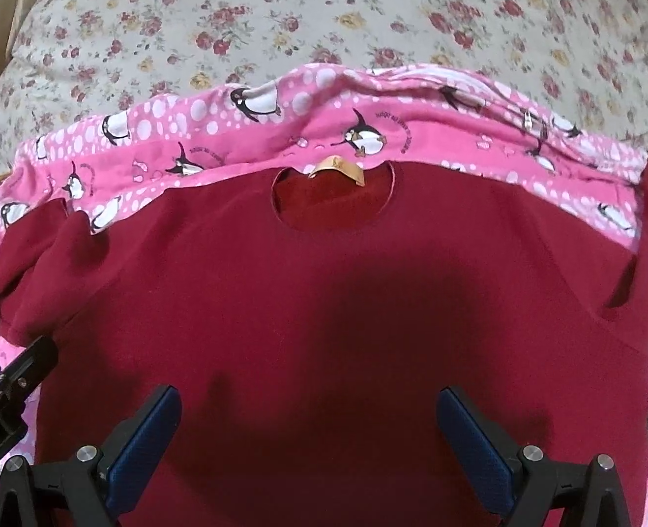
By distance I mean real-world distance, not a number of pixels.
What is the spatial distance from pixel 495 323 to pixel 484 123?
0.695ft

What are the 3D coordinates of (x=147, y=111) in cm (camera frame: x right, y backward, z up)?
(-19.2, -26.9, 17.9)

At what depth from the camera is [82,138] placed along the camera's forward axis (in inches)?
11.29

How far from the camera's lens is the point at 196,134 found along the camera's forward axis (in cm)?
27.6

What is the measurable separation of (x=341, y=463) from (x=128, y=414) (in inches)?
4.40

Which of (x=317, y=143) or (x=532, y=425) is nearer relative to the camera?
(x=532, y=425)

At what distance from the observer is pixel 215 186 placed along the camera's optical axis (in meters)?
0.262

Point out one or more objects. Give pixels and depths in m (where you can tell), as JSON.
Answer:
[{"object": "tan label", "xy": [341, 169], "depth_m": 0.241}, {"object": "pink blanket", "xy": [213, 115], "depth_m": 0.267}, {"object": "plump flowered quilt", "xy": [351, 16]}, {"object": "shirt", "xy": [326, 326], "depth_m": 0.151}]

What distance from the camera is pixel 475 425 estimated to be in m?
0.078

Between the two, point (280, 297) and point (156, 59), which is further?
point (156, 59)

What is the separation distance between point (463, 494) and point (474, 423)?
0.137 feet

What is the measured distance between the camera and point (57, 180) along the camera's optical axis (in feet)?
1.001

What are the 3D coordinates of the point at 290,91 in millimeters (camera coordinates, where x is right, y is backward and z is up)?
(-27, -241, 156)

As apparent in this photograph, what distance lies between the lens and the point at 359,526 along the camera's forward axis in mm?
84

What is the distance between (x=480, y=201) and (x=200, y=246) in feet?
0.692

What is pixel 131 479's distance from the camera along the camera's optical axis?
5.6cm

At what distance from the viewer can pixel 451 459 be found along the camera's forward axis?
0.098m

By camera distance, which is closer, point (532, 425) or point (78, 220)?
point (532, 425)
